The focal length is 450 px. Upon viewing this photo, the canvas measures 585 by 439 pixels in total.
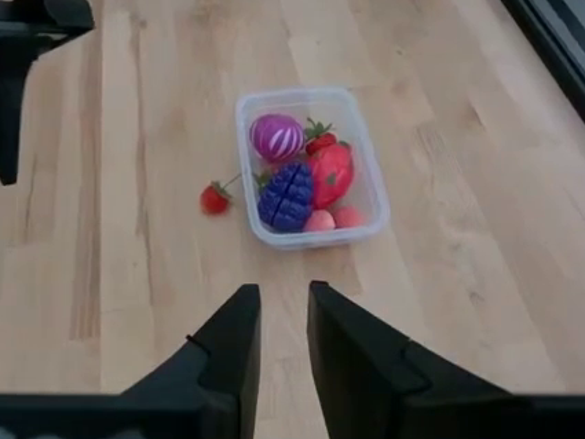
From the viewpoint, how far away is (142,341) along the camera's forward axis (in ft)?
1.198

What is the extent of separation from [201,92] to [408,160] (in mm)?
246

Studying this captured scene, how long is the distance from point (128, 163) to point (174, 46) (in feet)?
0.617

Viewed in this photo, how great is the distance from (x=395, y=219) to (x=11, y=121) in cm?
34.5

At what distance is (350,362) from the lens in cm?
7.5

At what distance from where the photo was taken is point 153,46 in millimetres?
550

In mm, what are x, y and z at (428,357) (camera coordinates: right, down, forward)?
(20, 21, 70)

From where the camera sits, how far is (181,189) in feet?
1.462

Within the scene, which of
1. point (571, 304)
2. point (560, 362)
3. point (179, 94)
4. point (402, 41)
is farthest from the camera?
point (402, 41)

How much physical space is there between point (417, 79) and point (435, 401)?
550 mm

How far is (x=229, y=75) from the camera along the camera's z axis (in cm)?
53.4

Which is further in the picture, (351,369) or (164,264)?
(164,264)

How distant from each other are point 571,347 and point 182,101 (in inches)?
17.79

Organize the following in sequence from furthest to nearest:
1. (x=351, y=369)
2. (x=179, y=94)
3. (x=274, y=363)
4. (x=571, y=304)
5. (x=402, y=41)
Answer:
(x=402, y=41)
(x=179, y=94)
(x=571, y=304)
(x=274, y=363)
(x=351, y=369)

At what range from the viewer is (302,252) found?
0.423 m

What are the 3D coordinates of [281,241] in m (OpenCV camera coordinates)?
(-0.010, 0.018, 0.367)

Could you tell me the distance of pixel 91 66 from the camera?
523mm

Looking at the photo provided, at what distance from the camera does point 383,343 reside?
2.91 inches

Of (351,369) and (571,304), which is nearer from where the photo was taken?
(351,369)

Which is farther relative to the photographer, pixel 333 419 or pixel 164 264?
pixel 164 264

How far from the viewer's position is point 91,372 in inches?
13.72

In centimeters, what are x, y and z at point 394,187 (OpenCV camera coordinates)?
(10.2, -3.2, 47.1)
